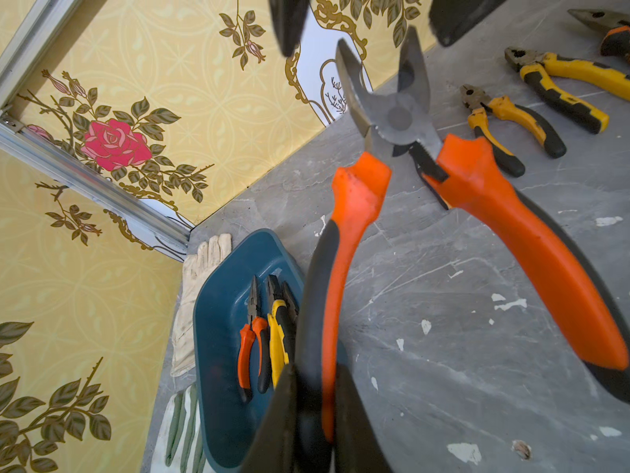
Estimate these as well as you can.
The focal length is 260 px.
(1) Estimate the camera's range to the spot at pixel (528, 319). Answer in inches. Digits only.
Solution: 8.7
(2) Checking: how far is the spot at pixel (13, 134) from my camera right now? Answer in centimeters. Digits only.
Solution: 47.2
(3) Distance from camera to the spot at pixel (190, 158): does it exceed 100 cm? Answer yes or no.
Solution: no
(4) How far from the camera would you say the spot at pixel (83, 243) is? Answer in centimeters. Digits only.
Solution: 52.5
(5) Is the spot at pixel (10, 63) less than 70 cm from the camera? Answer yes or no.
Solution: yes
